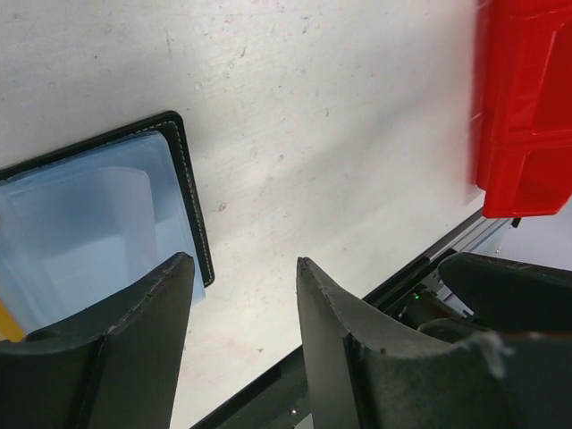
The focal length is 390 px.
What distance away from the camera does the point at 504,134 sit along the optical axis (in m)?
0.34

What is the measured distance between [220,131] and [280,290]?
145 millimetres

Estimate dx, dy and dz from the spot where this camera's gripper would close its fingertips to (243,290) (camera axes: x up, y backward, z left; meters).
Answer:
(-0.032, -0.108, 0.012)

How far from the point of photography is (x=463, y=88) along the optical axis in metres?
0.32

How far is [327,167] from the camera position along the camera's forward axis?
0.827 feet

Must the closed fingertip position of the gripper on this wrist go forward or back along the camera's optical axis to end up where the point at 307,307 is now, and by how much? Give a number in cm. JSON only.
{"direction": "back", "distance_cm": 3.7}

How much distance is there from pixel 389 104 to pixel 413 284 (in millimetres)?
264

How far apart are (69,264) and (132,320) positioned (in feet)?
0.30

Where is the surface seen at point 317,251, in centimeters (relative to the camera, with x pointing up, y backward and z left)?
(-2.8, -29.6, -2.4)

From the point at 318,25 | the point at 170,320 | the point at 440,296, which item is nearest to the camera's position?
the point at 170,320

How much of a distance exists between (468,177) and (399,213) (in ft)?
0.40

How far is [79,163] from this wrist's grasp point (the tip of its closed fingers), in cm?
7.1

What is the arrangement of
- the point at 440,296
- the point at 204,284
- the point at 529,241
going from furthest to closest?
the point at 529,241
the point at 440,296
the point at 204,284

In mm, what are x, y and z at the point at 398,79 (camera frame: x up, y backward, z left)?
(87, -257, -72)

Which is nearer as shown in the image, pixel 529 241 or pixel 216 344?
pixel 216 344

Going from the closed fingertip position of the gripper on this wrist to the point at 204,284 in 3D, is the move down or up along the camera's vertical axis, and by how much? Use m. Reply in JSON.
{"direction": "down", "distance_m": 0.020}

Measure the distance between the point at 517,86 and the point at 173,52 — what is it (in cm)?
26.5

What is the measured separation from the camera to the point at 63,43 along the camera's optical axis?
4.78 inches

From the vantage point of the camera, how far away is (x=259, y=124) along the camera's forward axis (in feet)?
0.64

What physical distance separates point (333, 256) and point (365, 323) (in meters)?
0.24

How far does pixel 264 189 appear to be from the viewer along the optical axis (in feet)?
0.73

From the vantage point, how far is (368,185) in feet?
0.98

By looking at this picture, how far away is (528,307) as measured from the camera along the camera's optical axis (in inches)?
5.90

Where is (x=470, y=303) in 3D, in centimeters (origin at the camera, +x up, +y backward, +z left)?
(-3.6, -16.0, -7.4)

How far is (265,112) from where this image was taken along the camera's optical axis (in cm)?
19.5

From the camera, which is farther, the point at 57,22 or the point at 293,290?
the point at 293,290
